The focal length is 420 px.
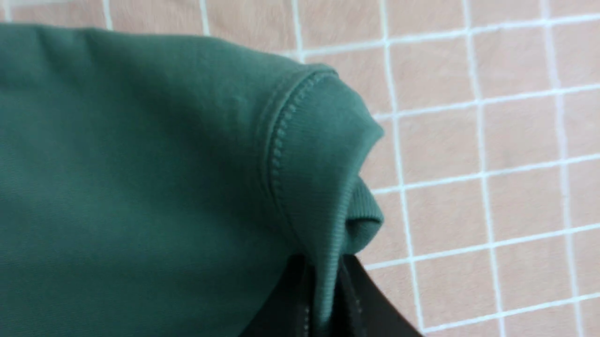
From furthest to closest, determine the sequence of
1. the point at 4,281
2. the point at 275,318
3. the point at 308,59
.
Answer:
the point at 308,59
the point at 4,281
the point at 275,318

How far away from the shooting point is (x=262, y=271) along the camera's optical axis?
0.171 metres

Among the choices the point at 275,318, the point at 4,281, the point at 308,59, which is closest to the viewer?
the point at 275,318

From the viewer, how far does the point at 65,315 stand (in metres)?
0.166

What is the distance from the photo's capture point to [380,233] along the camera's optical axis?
23.3 cm

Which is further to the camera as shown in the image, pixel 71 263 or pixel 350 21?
pixel 350 21

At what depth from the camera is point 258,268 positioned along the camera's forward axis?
17.1 centimetres

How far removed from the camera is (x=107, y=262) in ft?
0.544

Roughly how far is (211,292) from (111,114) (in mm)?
82

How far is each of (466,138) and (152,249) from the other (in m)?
0.172

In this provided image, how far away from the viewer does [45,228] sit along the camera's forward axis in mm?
162

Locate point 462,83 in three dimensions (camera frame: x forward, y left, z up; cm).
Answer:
(23.4, -8.4, 5.1)

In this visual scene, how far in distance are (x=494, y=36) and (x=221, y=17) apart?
0.148 meters

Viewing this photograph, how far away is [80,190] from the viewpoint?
16.6 centimetres

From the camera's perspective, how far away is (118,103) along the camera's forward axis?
171mm

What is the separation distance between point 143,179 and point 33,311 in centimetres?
6.5

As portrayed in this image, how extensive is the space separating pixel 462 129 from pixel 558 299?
0.366ft

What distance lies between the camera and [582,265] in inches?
9.66

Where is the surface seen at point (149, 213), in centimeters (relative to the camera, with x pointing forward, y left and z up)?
(17.0, 6.4, -1.5)

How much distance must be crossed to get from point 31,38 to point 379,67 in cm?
15.8

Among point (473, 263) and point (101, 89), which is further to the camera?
point (473, 263)

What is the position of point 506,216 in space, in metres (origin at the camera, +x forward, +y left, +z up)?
(0.242, -0.112, -0.023)

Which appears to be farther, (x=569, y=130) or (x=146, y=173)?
(x=569, y=130)
